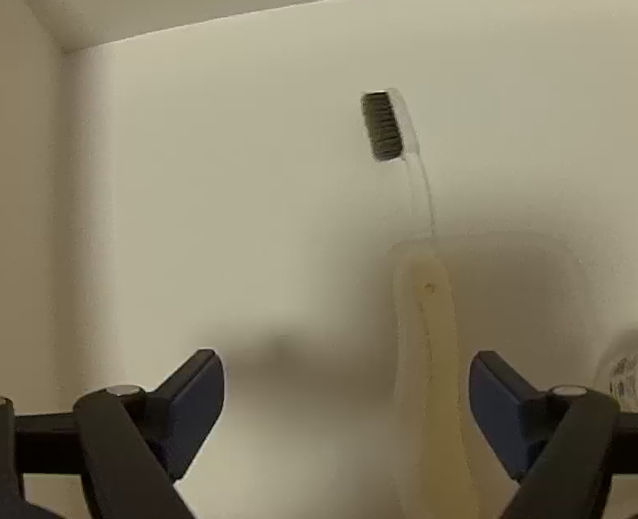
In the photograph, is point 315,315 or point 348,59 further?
point 348,59

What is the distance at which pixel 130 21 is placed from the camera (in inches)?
10.06

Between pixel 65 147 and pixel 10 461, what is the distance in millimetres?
200

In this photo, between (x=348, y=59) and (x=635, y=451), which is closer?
(x=635, y=451)

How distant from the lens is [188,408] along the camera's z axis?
0.401ft

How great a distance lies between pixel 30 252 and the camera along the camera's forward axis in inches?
8.40

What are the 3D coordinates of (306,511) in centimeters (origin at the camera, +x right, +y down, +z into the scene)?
(-0.5, 9.2, 21.0)

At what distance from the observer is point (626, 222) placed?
0.755 feet

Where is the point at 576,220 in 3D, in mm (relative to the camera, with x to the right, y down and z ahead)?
(103, -15, 232)

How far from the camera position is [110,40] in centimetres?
26.6

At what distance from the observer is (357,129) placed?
247mm

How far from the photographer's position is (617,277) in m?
0.225

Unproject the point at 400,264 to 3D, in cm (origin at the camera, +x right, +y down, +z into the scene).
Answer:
(3.1, 0.2, 23.0)

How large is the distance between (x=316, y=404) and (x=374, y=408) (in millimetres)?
21

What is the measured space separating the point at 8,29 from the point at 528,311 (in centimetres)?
23.0

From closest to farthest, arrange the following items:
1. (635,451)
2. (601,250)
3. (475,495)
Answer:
(635,451) < (475,495) < (601,250)

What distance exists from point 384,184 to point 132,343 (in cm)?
11.7

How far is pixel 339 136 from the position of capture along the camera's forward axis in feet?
0.809

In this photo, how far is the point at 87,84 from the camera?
0.261 metres

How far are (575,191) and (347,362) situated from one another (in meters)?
0.115

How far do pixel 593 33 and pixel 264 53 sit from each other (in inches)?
6.06

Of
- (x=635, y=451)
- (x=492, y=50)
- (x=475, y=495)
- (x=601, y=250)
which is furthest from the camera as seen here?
(x=492, y=50)

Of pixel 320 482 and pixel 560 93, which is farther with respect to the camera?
pixel 560 93
